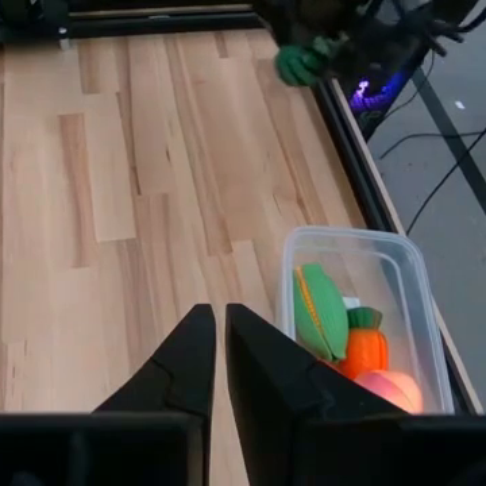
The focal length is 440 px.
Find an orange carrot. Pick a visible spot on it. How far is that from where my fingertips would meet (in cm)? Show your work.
Where the fingertips would meet: pixel (225, 321), depth ≈ 10.9 cm
Orange carrot: pixel (365, 343), depth ≈ 38.6 cm
Ahead = object depth − fingertip depth = 38.6 − 10.9 = 27.7 cm
Right of the fingertips ≈ 15.1 cm
Down from the fingertips ≈ 6.7 cm
Distance = √(ahead² + right² + down²) = √(27.7² + 15.1² + 6.7²) = 32.3 cm
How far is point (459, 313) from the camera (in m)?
1.350
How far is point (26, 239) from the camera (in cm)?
44.9
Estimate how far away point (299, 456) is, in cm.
6.5
